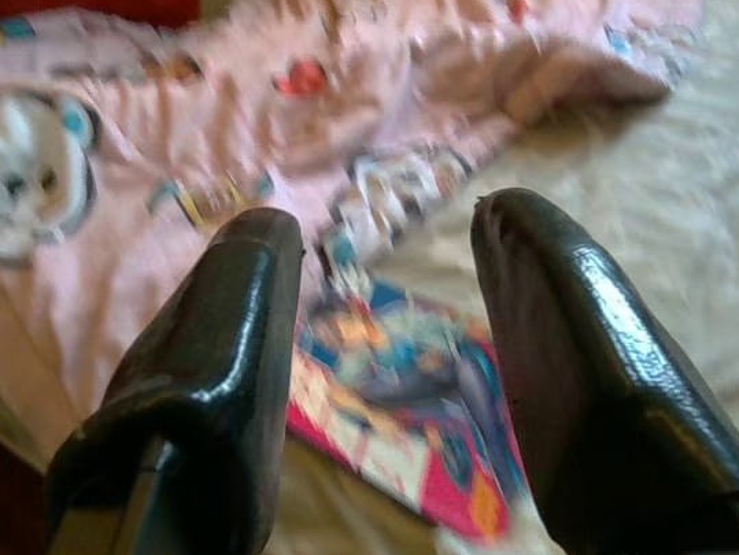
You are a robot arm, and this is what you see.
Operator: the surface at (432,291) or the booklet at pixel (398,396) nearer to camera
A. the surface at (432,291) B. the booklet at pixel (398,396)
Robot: B. the booklet at pixel (398,396)
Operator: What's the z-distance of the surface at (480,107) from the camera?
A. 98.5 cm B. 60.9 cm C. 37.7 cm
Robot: B. 60.9 cm
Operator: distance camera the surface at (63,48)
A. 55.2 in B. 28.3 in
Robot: B. 28.3 in
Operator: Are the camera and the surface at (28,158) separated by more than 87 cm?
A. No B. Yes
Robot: A. No
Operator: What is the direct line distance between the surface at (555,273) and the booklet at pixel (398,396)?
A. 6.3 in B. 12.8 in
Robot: B. 12.8 in
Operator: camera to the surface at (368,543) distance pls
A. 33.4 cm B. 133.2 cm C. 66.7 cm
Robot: A. 33.4 cm
